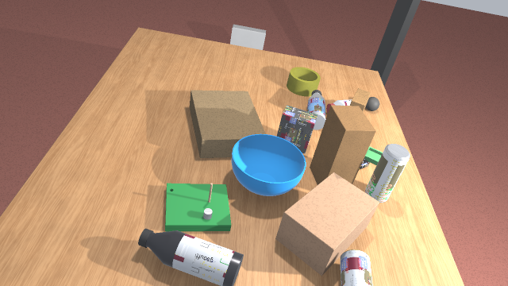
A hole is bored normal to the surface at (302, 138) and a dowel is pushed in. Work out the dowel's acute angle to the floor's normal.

about 90°

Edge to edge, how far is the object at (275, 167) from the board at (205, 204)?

about 0.025 meters

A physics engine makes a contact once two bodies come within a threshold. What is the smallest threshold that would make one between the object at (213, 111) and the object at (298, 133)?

about 0.041 meters

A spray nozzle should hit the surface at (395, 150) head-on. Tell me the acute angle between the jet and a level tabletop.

about 89°

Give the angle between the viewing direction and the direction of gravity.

about 53°

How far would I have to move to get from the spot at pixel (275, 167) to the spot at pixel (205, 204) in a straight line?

about 0.205 meters

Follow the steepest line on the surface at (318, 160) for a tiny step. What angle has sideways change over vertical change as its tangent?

about 0°

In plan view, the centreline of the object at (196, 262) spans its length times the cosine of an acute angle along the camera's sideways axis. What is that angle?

about 17°

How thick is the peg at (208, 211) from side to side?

about 0.016 meters

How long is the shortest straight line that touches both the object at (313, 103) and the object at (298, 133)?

about 0.066 meters

